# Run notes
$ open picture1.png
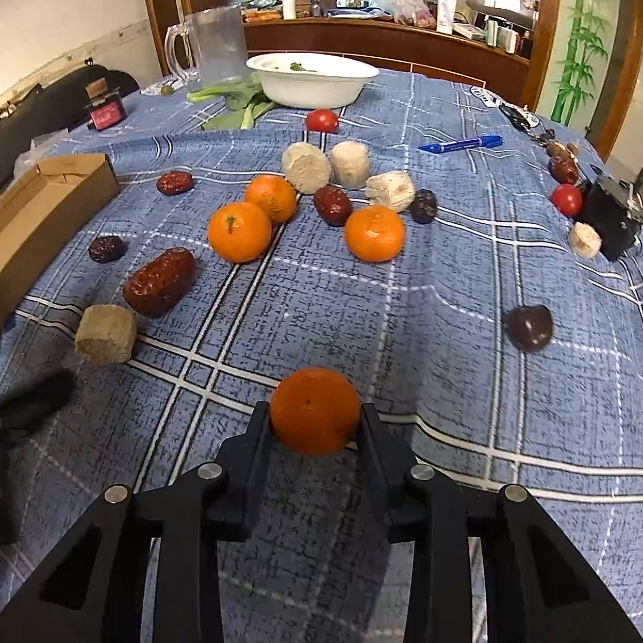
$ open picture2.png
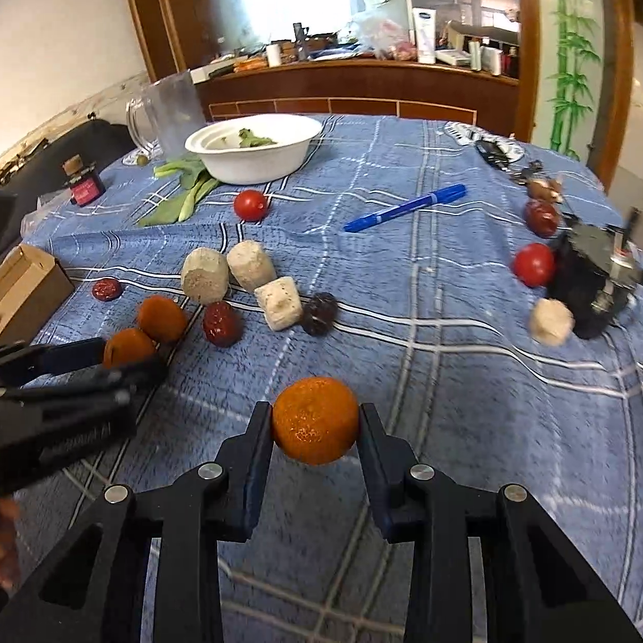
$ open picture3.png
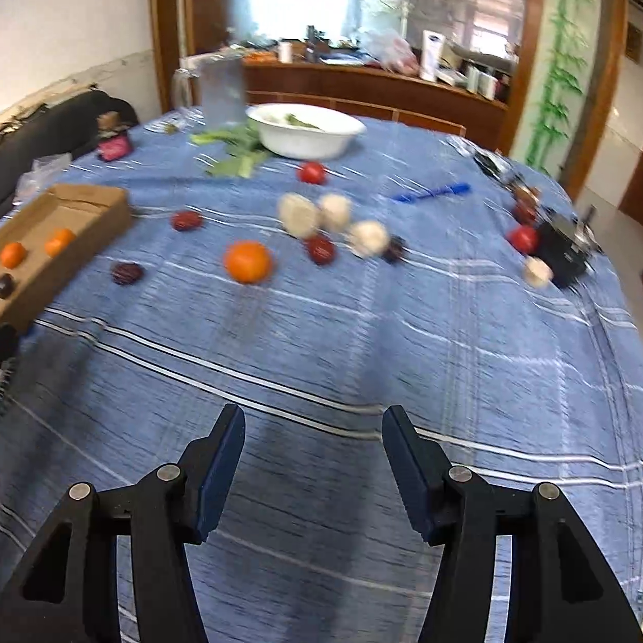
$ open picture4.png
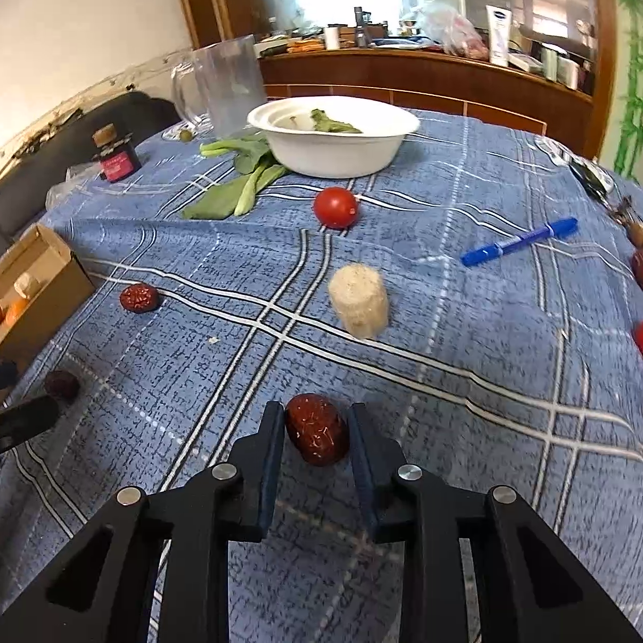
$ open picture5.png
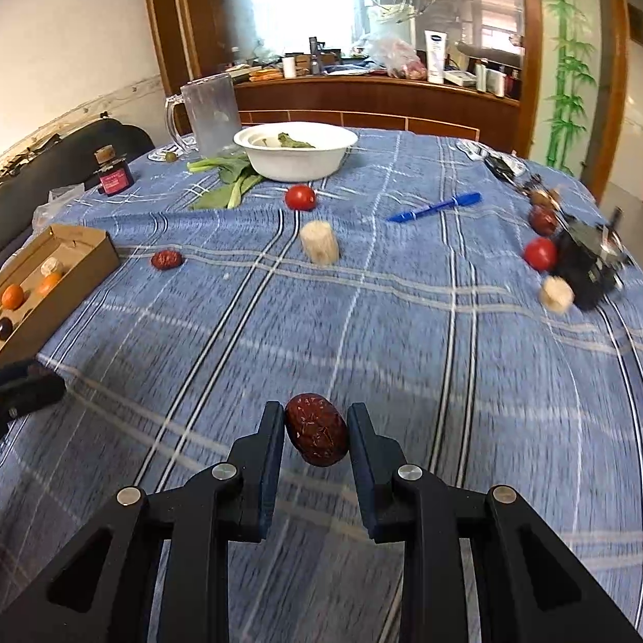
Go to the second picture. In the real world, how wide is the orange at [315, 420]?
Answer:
I'd estimate 3.0 cm.
